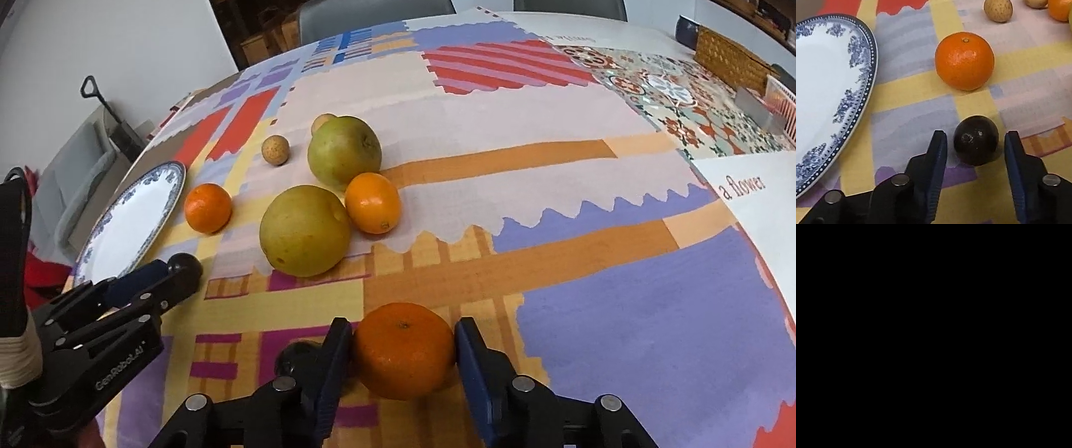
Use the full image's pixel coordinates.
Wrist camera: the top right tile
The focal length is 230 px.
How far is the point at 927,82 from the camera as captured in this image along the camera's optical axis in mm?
169

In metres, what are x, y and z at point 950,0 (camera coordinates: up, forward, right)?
(0.120, 0.227, 0.015)

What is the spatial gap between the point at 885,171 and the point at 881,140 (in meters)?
0.023

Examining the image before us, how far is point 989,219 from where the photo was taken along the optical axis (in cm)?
11.2

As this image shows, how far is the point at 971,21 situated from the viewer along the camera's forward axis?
0.200 m

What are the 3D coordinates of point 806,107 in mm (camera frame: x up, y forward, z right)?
(0, 172, -107)

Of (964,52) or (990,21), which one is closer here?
(964,52)

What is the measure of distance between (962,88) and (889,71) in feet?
0.217

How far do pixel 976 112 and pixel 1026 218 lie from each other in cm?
8.9

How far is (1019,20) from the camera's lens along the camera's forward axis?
0.628ft

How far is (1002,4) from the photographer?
176 millimetres

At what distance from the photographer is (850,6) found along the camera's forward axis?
260 millimetres

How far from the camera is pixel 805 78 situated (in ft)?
0.628

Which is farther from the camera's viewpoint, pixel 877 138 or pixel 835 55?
pixel 835 55

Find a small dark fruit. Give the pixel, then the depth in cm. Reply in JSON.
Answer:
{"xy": [976, 143], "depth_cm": 11.5}

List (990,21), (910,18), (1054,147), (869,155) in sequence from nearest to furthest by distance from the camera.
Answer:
(1054,147), (869,155), (990,21), (910,18)

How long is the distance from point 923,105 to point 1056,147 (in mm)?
92

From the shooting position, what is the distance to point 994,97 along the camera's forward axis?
0.152 m
